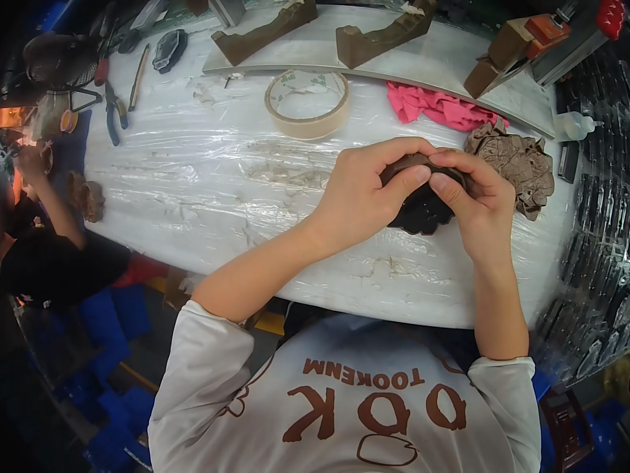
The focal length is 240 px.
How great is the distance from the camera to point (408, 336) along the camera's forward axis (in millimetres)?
337

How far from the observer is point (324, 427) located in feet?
0.622

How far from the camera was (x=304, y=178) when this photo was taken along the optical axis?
0.268m

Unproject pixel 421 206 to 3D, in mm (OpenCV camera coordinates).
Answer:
(104, -30, 219)

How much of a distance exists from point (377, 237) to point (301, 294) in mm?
122

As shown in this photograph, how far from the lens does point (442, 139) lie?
230 millimetres

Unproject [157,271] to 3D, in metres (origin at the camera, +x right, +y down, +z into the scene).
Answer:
(-0.567, 0.124, 0.729)

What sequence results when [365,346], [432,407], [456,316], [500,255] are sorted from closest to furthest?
[500,255] < [432,407] < [456,316] < [365,346]

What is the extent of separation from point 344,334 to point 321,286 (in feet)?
0.359

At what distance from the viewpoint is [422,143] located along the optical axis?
7.00 inches

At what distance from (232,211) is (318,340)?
0.703ft

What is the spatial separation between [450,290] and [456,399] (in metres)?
0.147

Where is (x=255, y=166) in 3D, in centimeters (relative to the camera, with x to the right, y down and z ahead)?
(-7.0, -8.2, 27.0)

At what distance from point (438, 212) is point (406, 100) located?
0.408 feet

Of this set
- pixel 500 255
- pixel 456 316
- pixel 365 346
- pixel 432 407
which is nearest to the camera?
pixel 500 255

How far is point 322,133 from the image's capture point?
0.227 metres

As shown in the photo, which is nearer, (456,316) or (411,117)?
(411,117)

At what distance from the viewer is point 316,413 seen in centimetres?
20.4

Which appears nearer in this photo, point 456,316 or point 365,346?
point 456,316

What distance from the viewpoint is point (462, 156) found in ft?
0.537

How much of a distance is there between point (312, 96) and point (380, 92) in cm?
7.8

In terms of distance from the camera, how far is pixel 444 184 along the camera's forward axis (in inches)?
7.18
